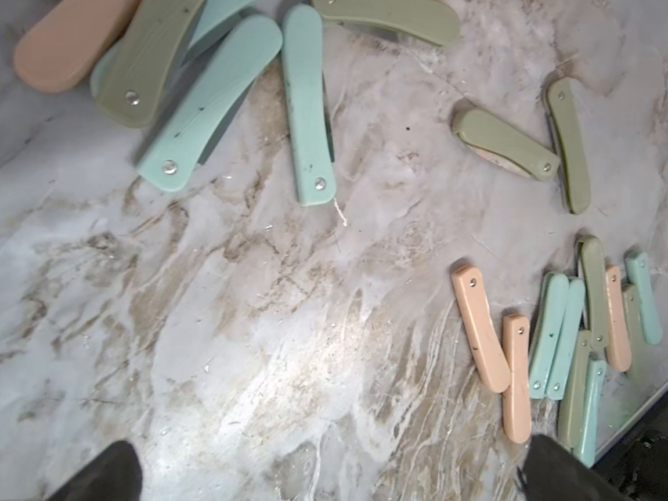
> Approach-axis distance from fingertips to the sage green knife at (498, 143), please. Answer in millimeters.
201 millimeters.
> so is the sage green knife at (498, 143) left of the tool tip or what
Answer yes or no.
No.
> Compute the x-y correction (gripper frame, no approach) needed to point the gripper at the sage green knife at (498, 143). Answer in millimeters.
Right by 114 millimeters, then up by 20 millimeters.
